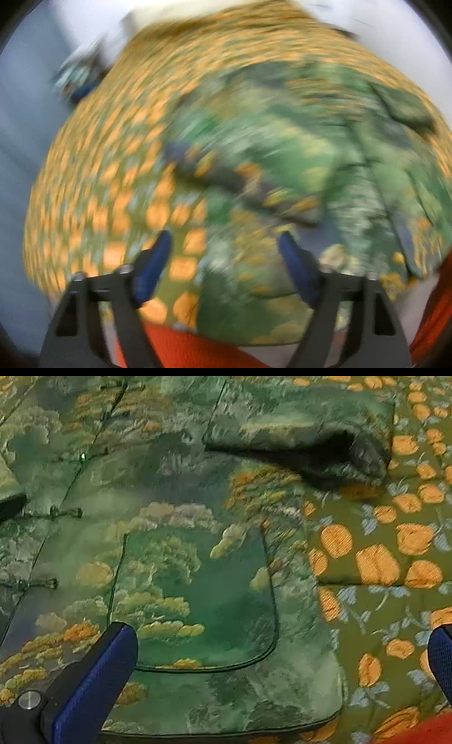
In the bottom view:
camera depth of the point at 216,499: 12.8 in.
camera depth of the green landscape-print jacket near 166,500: 12.5 in.
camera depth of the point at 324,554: 12.2 in.
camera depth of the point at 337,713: 8.2 in.
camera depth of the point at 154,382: 18.3 in.
